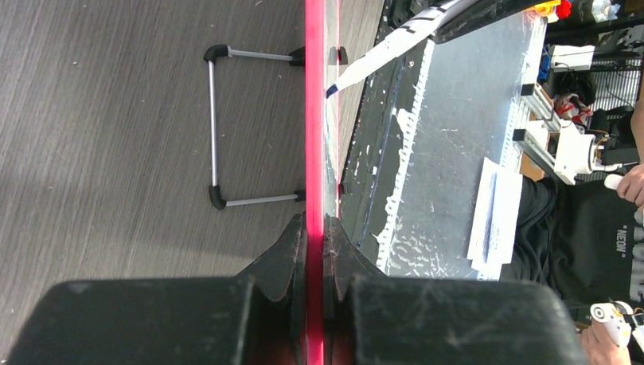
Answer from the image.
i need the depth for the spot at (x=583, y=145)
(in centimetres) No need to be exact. About 94 centimetres.
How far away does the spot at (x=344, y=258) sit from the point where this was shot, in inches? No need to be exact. About 4 inches.
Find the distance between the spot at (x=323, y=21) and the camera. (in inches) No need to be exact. About 4 inches.
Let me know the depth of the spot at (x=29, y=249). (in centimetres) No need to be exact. About 25 centimetres.
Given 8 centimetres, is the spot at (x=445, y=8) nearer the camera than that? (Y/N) N.
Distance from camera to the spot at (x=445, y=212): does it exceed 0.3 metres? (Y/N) Y.
